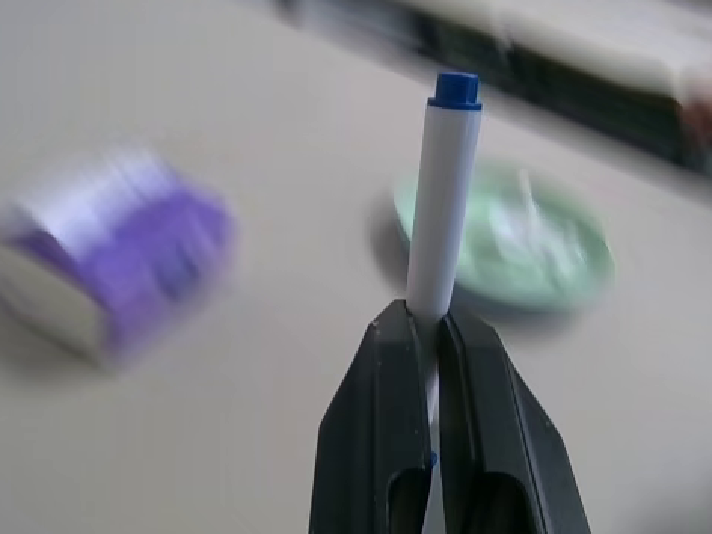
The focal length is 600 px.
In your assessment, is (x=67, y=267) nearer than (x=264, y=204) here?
Yes

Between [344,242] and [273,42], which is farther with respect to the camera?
[273,42]

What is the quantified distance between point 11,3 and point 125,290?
50.1 cm

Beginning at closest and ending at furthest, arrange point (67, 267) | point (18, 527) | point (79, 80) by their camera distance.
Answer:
point (18, 527) < point (67, 267) < point (79, 80)

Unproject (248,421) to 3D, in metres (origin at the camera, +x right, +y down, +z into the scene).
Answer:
(-0.062, 0.090, 0.341)

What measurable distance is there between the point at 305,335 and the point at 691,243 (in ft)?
1.502

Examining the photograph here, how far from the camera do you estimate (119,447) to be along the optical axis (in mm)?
312

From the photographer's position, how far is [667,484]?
373 mm

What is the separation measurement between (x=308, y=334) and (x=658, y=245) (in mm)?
406

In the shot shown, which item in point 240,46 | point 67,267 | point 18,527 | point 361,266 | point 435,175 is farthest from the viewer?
point 240,46

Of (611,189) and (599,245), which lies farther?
(611,189)

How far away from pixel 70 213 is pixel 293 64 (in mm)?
455

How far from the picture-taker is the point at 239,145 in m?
0.563

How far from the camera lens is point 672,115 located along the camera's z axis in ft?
3.152

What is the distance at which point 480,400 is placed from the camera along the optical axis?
0.093 meters

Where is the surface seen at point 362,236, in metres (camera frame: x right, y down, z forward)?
(0.006, -0.026, 0.502)

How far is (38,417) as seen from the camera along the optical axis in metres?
0.316

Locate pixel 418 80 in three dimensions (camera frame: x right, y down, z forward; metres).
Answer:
(0.082, -0.244, 0.790)

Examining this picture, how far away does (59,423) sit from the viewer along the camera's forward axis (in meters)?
0.315

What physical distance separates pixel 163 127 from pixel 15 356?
0.279 metres

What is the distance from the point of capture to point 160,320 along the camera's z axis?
0.383 meters

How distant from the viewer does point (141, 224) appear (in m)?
0.364

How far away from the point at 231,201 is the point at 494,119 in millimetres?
397
